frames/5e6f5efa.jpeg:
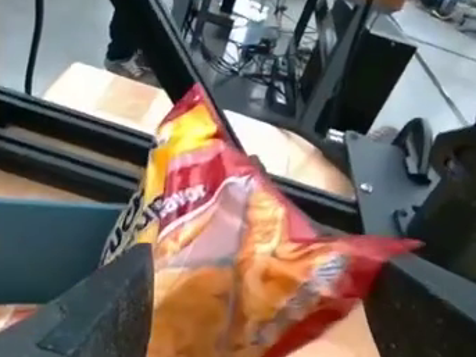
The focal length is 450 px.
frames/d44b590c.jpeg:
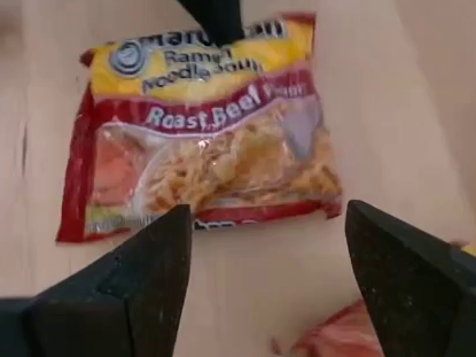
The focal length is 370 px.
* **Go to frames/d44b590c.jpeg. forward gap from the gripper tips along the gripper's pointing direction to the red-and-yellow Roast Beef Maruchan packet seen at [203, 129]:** 100 millimetres
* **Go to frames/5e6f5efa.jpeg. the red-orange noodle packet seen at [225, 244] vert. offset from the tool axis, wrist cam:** up by 10 millimetres
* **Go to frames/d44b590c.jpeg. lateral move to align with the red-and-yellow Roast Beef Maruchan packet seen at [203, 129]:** left by 26 millimetres
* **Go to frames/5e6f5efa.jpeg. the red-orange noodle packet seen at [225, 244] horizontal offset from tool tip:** left by 6 millimetres
